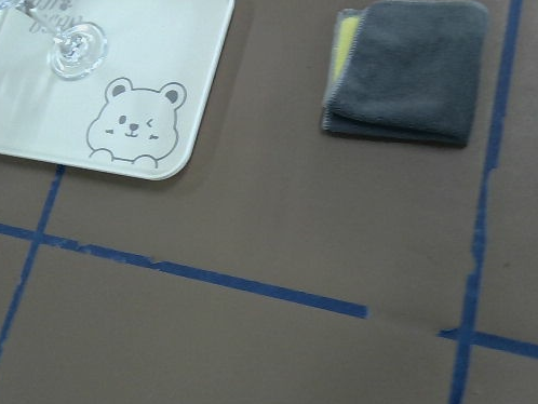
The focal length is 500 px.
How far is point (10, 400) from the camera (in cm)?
44.5
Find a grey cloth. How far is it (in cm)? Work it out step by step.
Pixel: (405, 85)
Endpoints: (345, 61), (478, 74)
Apparent span = sqrt((478 - 345)^2 + (74 - 61)^2) = 134 px
True span ≈ 10.9 cm
Distance from the camera = focal length * true span / apparent span = 500 * 10.9 / 134 = 40.7 cm
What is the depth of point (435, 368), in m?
0.362
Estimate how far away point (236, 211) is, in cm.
44.0
